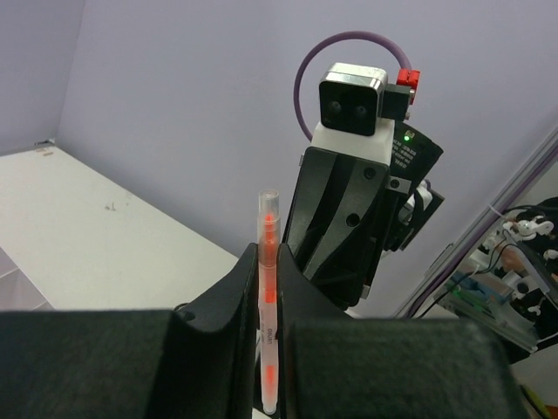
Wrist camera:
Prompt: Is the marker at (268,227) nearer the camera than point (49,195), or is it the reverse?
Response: the marker at (268,227)

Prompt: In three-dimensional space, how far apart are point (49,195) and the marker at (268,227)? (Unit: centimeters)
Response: 77.2 cm

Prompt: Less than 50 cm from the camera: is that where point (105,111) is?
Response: nope

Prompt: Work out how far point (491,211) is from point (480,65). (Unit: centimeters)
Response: 28.7 cm

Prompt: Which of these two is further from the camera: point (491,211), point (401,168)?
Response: point (491,211)

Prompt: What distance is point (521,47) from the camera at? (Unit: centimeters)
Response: 60.9 cm

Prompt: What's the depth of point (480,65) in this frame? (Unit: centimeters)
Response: 63.3 cm

